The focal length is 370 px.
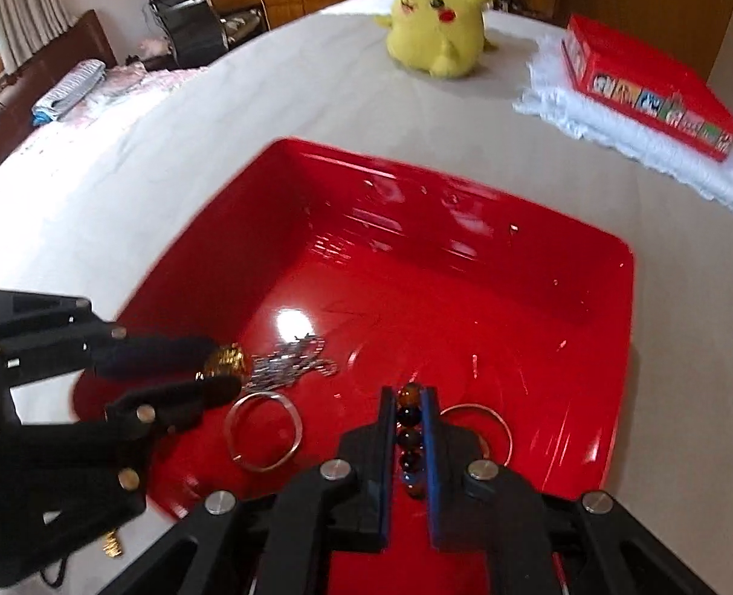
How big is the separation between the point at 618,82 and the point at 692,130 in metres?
0.123

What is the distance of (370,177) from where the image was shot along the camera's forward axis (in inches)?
9.25

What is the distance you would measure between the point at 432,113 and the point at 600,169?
18.7 centimetres

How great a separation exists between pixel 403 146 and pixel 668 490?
1.156 feet

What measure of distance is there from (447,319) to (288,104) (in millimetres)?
329

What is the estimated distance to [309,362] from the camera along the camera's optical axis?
0.219m

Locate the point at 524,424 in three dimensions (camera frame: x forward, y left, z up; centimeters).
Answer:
(18.7, -8.8, -7.2)

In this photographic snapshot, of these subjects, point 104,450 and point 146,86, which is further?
point 146,86

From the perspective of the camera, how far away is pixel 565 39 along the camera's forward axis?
41.4cm

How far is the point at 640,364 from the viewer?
0.640 feet

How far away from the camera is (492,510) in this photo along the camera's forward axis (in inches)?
2.34

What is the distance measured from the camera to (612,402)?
130 mm

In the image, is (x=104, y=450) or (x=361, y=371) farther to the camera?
(x=361, y=371)

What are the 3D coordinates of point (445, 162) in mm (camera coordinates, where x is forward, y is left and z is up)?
(311, -69, 121)

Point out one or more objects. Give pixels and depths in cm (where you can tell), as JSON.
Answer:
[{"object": "red tray", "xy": [619, 366], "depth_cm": 13.6}, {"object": "gold bangle", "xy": [483, 418]}, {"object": "gold charm", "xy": [111, 548]}, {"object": "chain", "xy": [292, 363]}, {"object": "multicoloured bead bracelet", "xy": [410, 430]}]

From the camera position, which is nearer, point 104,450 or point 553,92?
point 104,450

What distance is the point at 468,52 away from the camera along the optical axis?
366 millimetres

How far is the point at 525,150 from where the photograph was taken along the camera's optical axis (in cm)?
31.8
